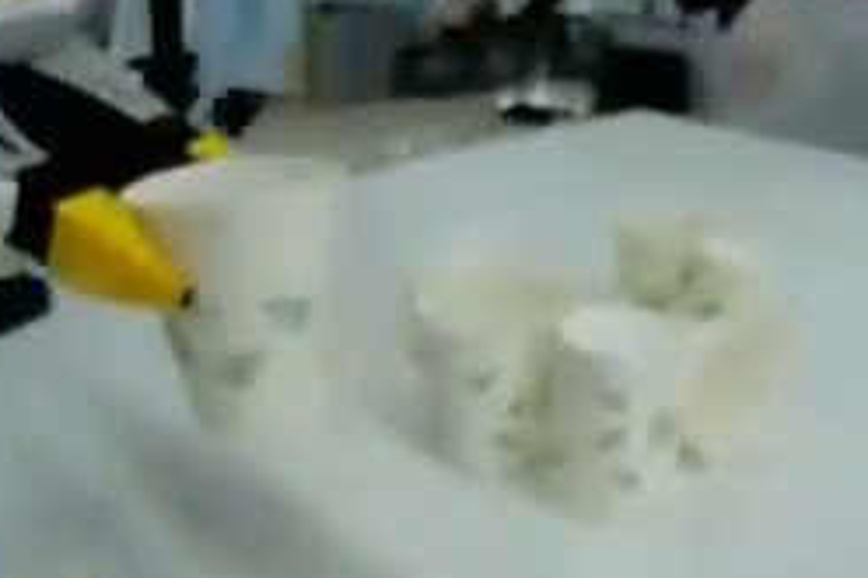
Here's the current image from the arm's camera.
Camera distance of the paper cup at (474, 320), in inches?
About 13.0 in.
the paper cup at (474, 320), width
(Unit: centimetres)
About 6.3 cm.
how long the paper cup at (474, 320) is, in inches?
About 3.8 in.
